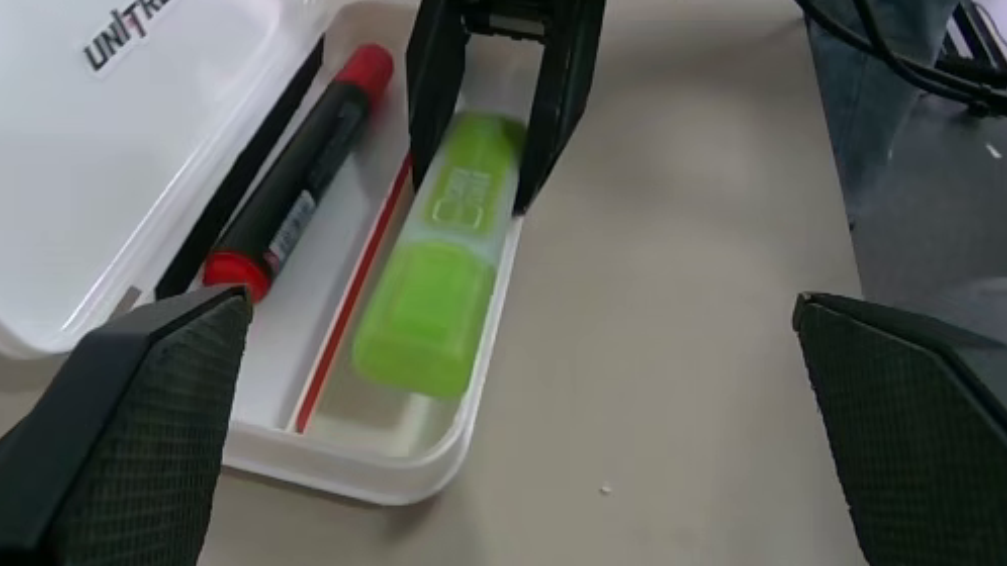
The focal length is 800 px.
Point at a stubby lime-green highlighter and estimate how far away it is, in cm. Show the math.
Pixel: (425, 314)
Edges: (398, 238), (496, 264)
Apparent size = √((496 - 398)² + (264 - 238)²) = 101 px
Physical size ≈ 2.7 cm
Depth = focal length · physical size / apparent size = 800 · 2.7 / 101 = 21.4 cm
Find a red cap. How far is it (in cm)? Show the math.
Pixel: (227, 267)
Edges: (205, 262), (269, 287)
Apparent size = √((269 - 205)² + (287 - 262)²) = 69 px
Physical size ≈ 1.9 cm
Depth = focal length · physical size / apparent size = 800 · 1.9 / 69 = 22.0 cm
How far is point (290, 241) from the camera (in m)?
0.242
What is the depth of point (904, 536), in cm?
7.8
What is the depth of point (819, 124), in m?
0.330
